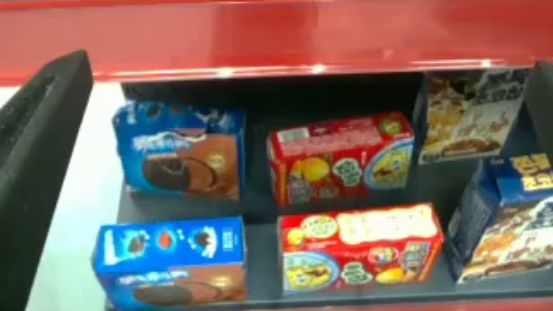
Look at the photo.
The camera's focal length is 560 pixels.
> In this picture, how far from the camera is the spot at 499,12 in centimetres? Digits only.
25
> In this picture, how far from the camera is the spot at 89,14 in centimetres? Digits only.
24
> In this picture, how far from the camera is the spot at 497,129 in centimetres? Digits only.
64
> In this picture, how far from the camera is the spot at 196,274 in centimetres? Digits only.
51
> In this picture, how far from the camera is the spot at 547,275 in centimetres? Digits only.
58
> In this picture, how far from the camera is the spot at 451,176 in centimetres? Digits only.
66
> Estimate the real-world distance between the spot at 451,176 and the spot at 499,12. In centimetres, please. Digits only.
43
